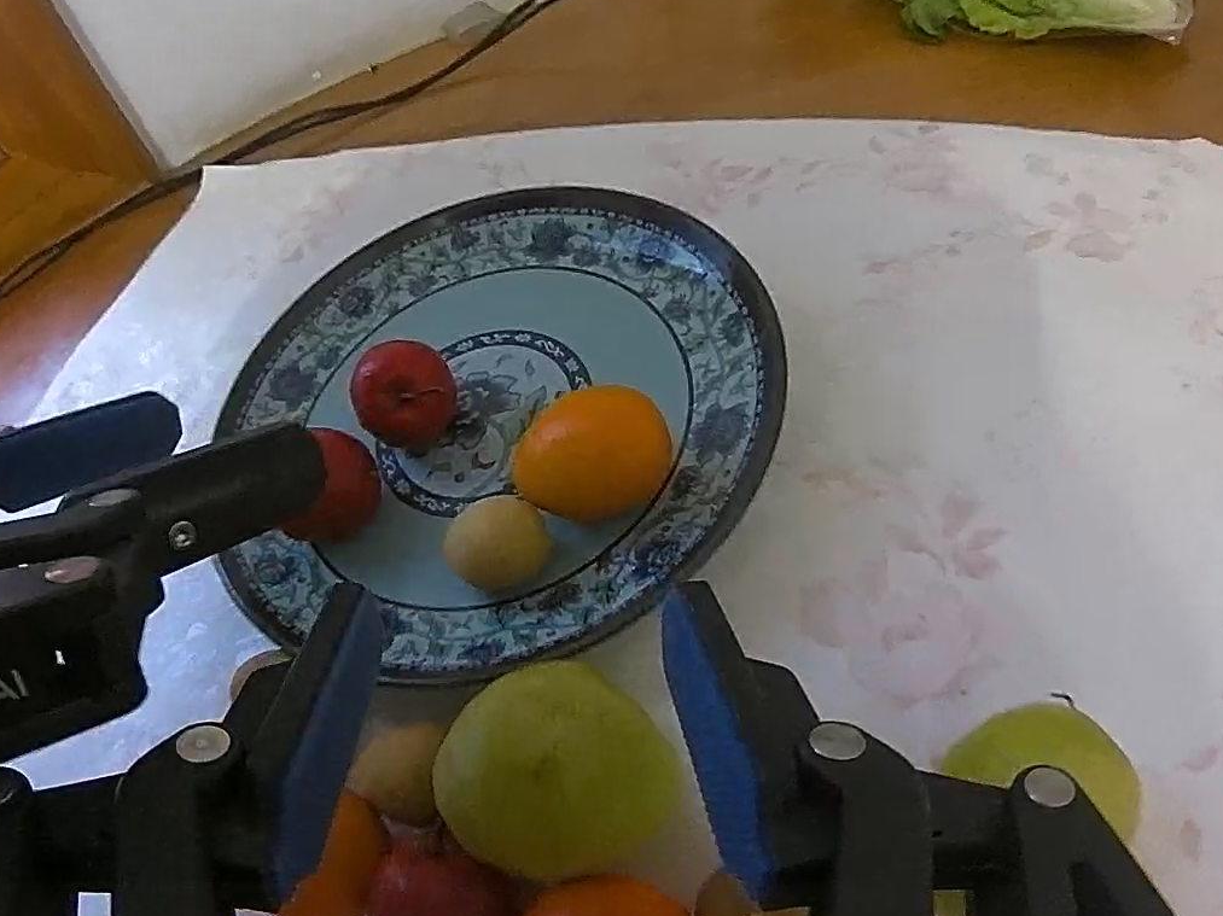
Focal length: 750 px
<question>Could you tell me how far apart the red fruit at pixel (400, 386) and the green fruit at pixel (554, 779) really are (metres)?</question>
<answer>roughly 0.117 m</answer>
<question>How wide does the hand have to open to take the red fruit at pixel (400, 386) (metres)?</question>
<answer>roughly 0.030 m</answer>
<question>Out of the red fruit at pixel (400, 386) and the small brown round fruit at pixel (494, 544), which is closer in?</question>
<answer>the small brown round fruit</answer>
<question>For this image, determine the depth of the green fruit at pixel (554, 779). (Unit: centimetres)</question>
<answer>roughly 11.7 cm</answer>
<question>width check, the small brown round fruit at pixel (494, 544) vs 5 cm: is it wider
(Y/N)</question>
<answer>N</answer>
